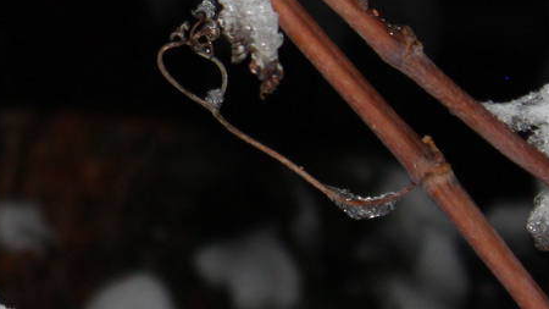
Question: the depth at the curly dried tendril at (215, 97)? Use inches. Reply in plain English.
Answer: Relative to the camera, the curly dried tendril at (215, 97) sits at a depth of 12.4 in.

